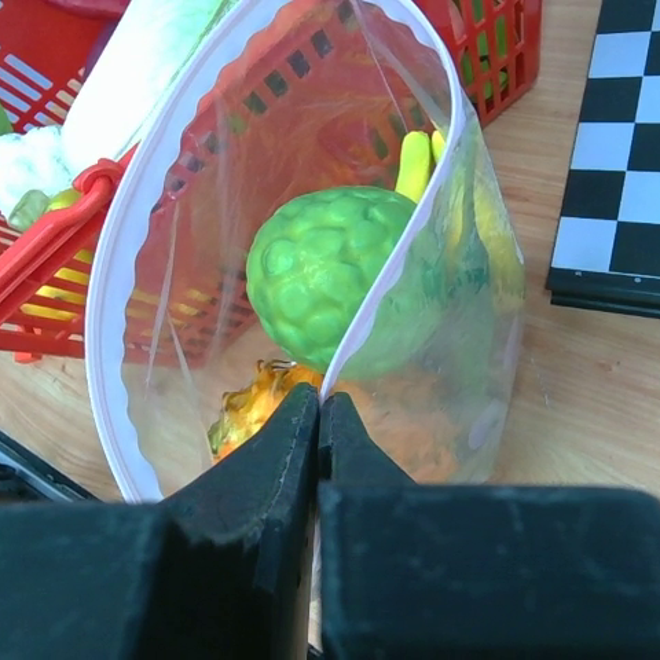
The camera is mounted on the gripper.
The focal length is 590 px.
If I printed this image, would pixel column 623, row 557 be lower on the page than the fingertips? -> yes
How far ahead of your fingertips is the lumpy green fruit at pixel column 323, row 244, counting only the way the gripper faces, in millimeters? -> 61 millimeters
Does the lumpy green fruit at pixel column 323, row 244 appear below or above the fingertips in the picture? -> above
